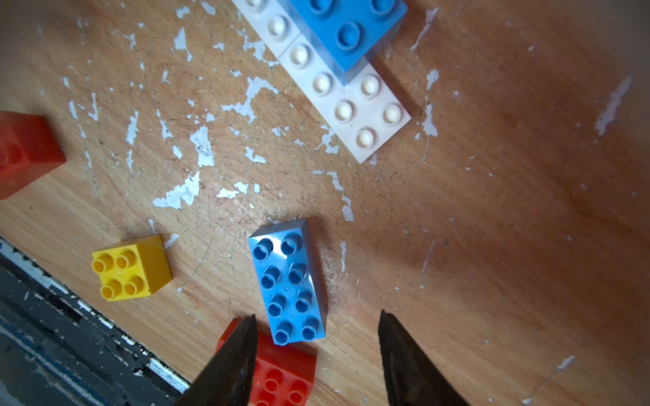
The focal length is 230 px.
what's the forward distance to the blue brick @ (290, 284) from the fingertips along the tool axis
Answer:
The blue brick @ (290, 284): 3.2 cm.
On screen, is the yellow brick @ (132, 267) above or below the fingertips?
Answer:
In the image, the yellow brick @ (132, 267) is above the fingertips.
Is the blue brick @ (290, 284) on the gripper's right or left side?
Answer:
Left, judging by the image.
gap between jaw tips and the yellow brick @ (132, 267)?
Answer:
It measures 12.5 cm.
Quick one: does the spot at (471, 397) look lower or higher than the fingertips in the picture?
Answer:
The spot at (471, 397) is lower in the picture.
